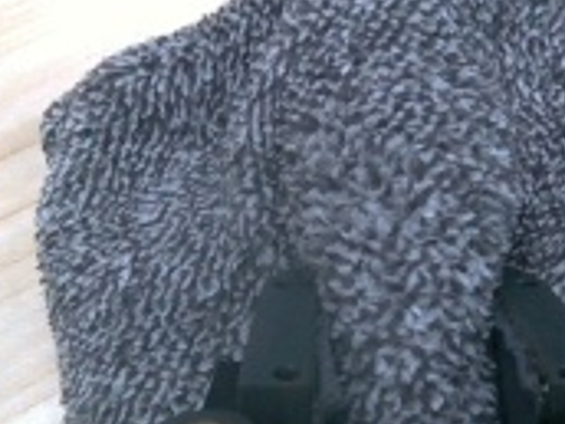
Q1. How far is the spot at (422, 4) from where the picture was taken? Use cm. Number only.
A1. 9.8

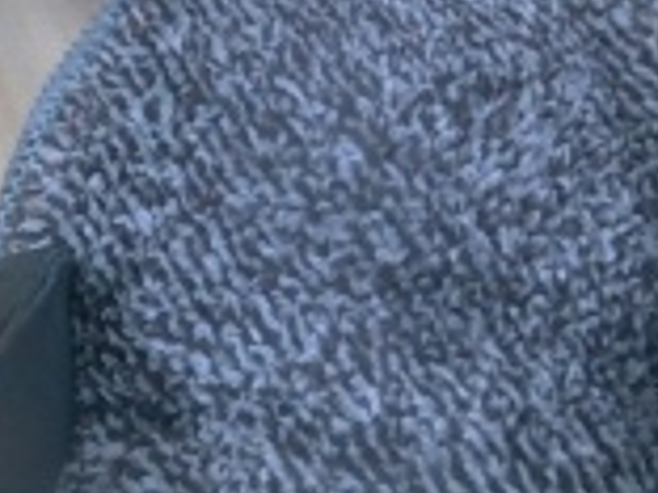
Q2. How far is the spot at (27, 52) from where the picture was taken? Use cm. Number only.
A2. 14.0

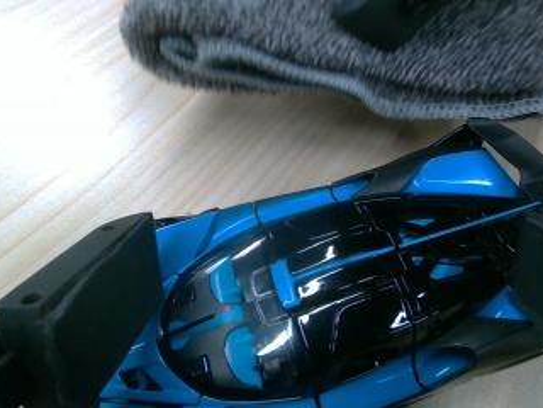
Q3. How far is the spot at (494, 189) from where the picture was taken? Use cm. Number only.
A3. 10.5

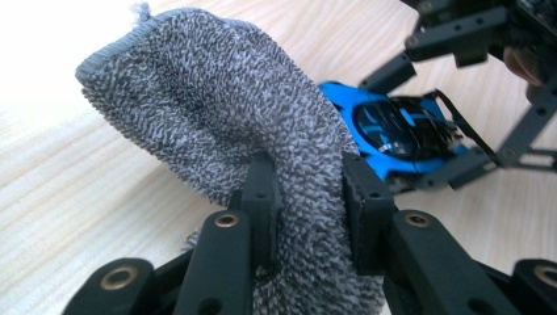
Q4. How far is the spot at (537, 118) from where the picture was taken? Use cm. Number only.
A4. 13.5

